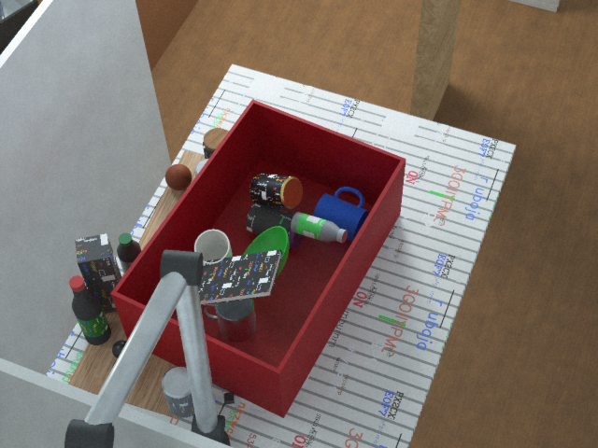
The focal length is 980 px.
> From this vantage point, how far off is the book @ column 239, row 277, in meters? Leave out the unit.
2.04
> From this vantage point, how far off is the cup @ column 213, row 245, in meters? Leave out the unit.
2.20
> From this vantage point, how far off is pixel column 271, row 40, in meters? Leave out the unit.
3.87
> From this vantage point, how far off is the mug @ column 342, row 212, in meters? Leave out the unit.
2.30
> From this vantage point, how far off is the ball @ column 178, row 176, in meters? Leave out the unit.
2.40
